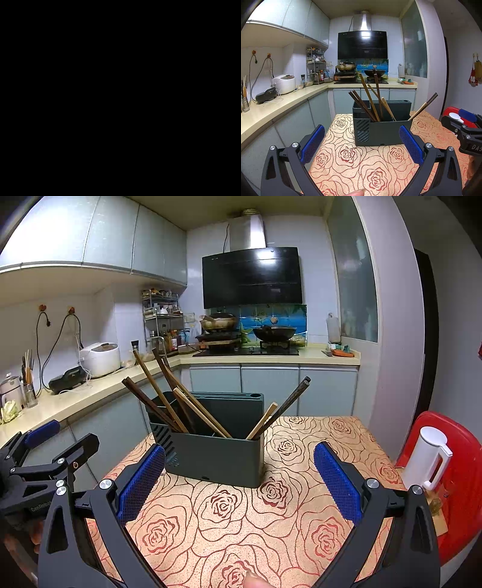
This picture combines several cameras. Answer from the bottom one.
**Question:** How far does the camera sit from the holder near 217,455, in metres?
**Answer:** The depth is 0.304 metres.

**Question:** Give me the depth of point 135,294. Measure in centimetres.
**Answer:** About 116.4 centimetres.

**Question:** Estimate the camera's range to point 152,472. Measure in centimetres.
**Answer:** 8.8 centimetres.

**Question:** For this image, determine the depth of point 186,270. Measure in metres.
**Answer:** I'd say 1.511 metres.

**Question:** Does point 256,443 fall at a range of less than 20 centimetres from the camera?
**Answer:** Nope.

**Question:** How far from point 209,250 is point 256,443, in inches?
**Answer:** Somewhere around 73.1 inches.

